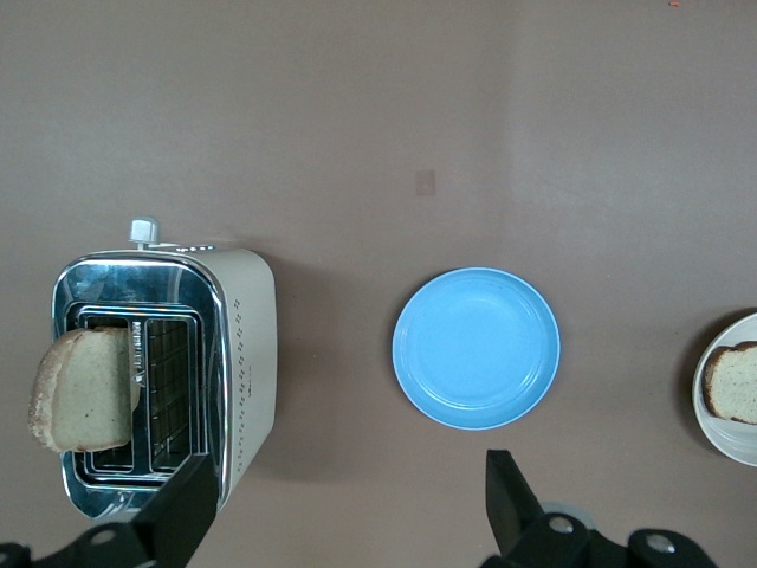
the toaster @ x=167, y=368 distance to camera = 40.8 cm.
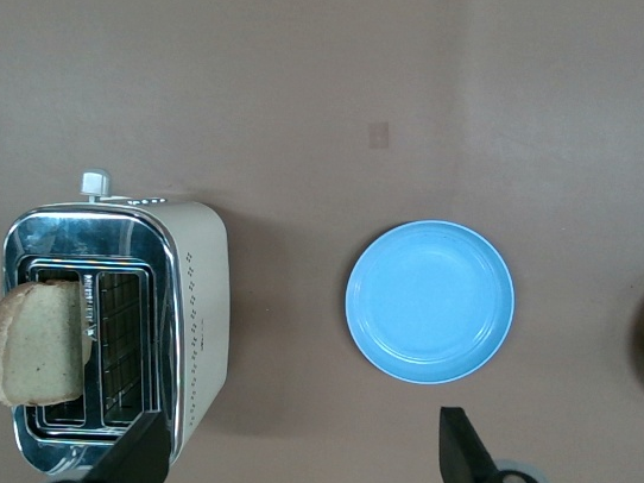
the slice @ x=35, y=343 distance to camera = 36.2 cm.
